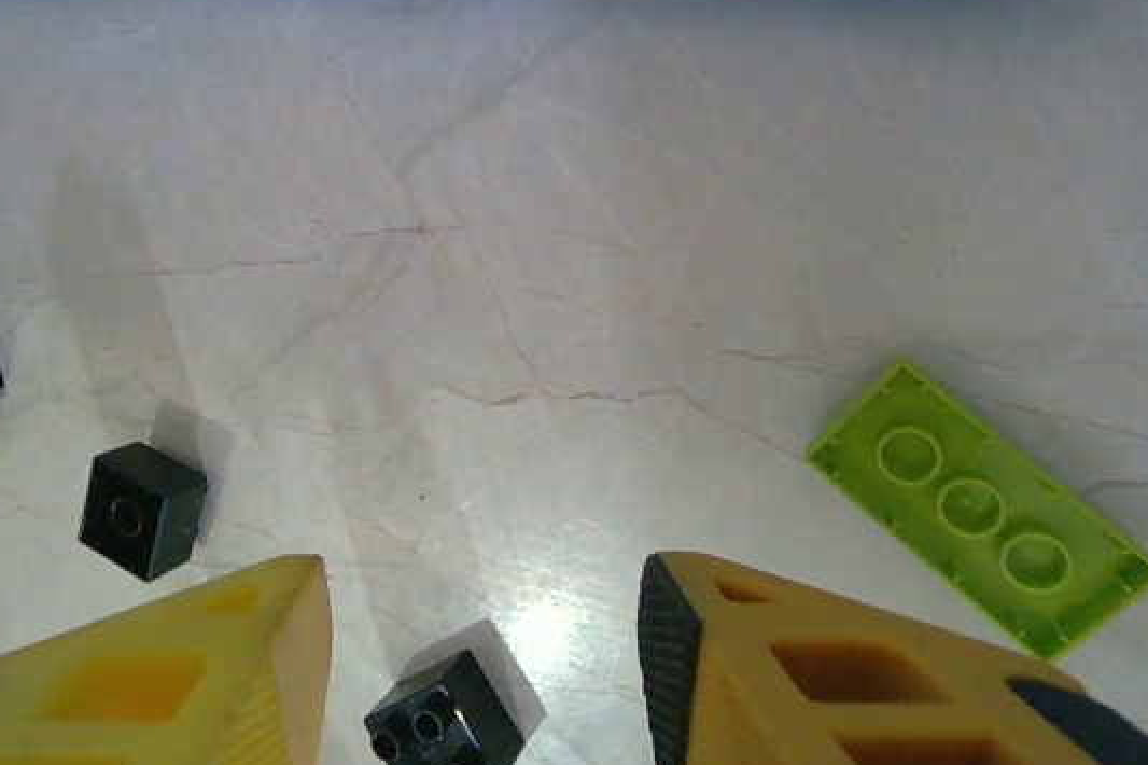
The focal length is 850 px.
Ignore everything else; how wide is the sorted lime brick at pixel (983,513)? 3.1 centimetres
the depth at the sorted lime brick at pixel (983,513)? 18.3 centimetres
